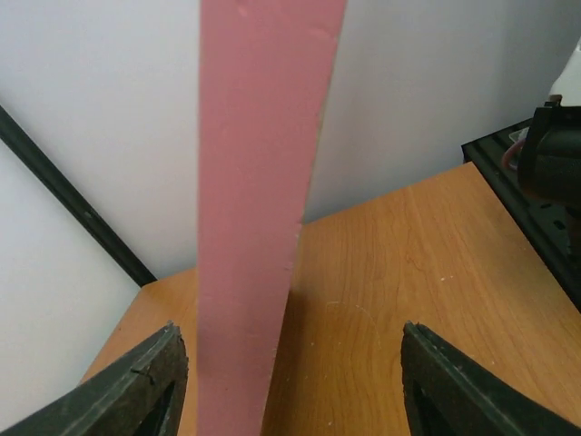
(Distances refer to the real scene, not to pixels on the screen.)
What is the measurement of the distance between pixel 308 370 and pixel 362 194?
35.3cm

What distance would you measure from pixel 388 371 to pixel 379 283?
0.389 ft

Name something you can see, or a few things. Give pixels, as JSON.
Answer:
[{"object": "rail", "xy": [259, 182]}]

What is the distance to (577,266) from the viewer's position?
31.1 cm

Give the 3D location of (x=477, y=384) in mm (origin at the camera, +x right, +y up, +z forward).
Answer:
(33, -29, 62)

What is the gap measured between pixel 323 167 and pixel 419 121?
0.174 meters

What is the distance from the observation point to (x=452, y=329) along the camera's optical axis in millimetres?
336

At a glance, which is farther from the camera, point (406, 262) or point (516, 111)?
point (516, 111)

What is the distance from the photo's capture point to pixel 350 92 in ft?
1.829

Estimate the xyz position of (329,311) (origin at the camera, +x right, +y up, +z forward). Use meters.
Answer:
(0.052, -0.113, 0.438)

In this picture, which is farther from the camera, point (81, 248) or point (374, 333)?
point (81, 248)

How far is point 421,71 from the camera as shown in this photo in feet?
1.735

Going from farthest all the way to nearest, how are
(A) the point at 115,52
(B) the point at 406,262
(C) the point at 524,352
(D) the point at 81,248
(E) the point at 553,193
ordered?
(D) the point at 81,248
(A) the point at 115,52
(B) the point at 406,262
(C) the point at 524,352
(E) the point at 553,193

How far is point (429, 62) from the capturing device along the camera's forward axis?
0.521 metres

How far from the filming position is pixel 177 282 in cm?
72.5

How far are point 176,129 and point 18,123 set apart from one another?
0.316 m

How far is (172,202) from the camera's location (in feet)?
2.333

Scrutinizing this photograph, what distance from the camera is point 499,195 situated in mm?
447
